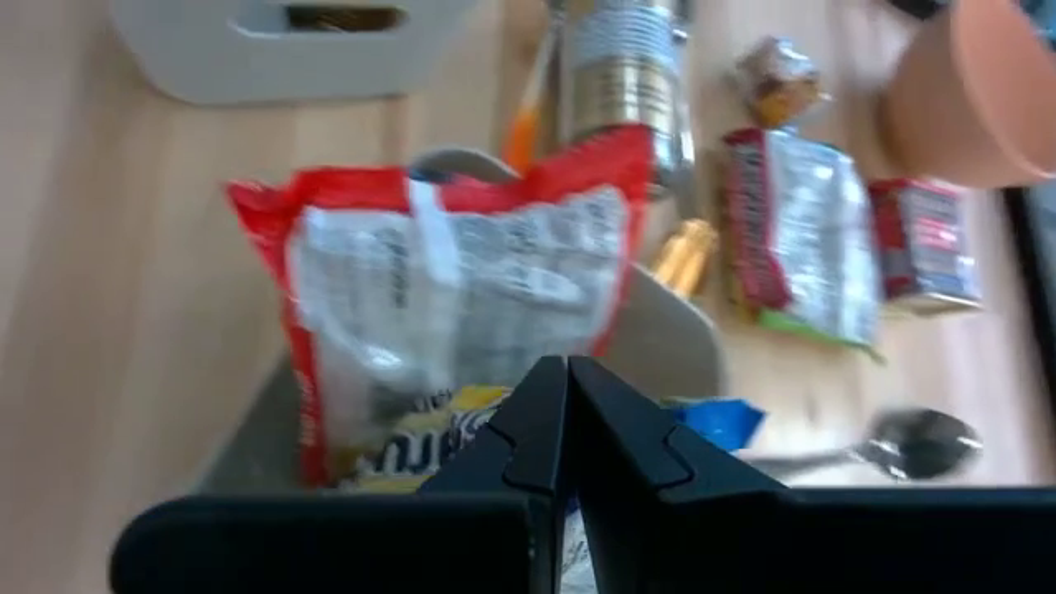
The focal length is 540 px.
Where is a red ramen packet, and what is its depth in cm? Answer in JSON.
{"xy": [449, 279], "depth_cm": 13.6}
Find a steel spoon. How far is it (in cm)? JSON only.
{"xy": [921, 443], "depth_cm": 32.8}
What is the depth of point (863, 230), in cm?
32.0
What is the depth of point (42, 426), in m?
0.174
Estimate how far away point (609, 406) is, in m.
0.083
